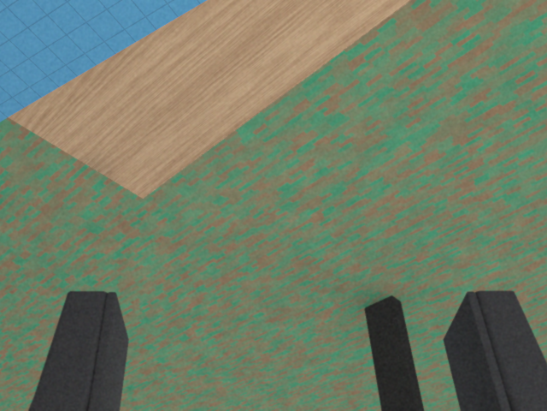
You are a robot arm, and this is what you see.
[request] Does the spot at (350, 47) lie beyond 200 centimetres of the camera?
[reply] No
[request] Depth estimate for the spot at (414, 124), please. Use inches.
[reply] 54.7 inches
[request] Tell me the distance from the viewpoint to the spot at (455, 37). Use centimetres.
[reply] 122.3 centimetres
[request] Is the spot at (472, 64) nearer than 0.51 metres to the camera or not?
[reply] No
